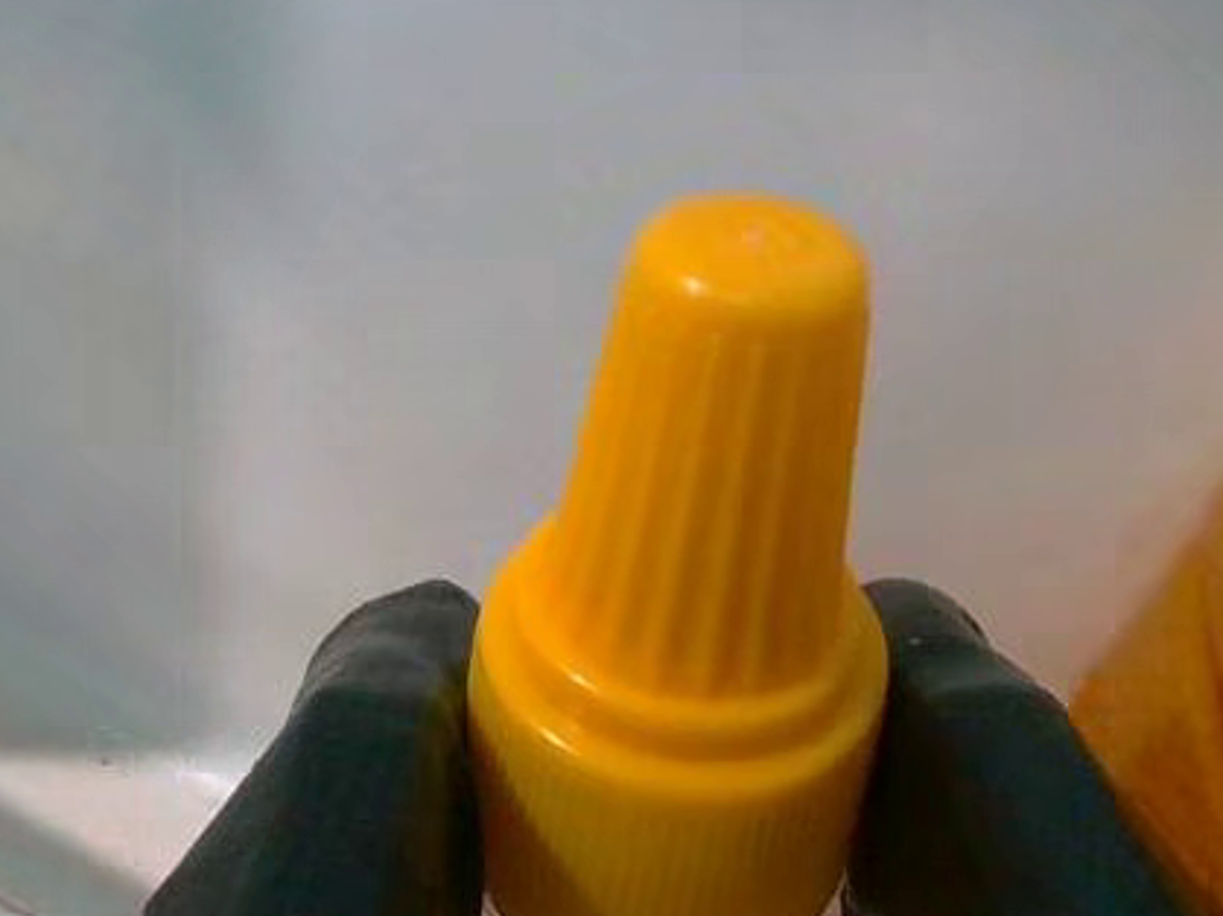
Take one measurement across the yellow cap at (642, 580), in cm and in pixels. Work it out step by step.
Real span ~ 2.3 cm
Opposite edges: (509, 562), (870, 613)
Apparent span = sqrt((870 - 509)**2 + (613 - 562)**2) = 365 px
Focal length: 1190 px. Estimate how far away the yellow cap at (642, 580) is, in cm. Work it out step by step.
Depth = focal length * real span / apparent span = 1190 * 2.3 / 365 = 7.5 cm
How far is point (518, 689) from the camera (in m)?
0.07
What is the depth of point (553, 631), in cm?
7.1
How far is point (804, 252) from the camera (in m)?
0.07
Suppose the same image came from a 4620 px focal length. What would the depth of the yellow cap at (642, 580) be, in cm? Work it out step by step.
Depth = focal length * real span / apparent span = 4620 * 2.3 / 365 = 29.1 cm
